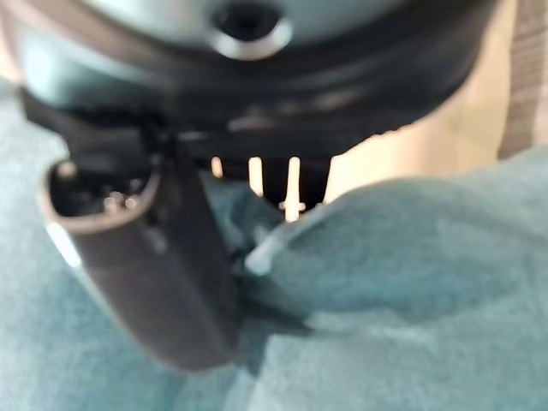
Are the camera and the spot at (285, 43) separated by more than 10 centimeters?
no
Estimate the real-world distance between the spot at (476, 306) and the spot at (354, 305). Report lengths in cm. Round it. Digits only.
4
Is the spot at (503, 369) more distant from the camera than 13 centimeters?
no
